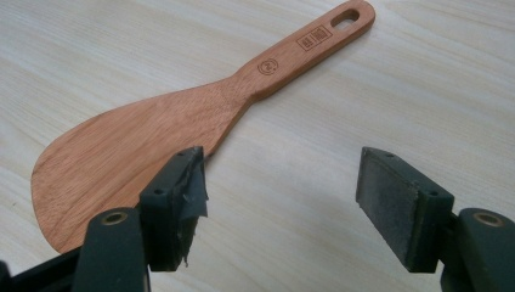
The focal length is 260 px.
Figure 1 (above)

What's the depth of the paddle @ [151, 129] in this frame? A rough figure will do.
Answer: 6in
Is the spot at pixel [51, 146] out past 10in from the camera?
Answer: no
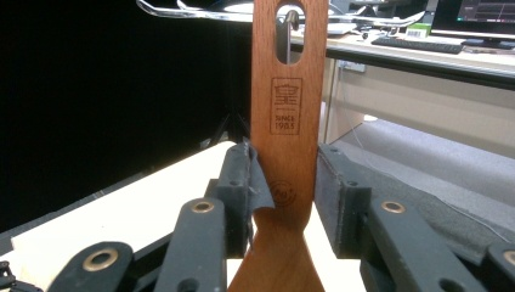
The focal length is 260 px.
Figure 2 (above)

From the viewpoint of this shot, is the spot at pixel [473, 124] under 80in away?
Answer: yes
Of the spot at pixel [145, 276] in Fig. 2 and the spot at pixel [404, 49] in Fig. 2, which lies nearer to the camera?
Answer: the spot at pixel [145, 276] in Fig. 2
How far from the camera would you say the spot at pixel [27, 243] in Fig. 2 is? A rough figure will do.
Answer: 19in
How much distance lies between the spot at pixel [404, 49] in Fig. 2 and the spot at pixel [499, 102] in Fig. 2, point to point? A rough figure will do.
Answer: 19in
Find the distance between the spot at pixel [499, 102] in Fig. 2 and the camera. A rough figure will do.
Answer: 47in
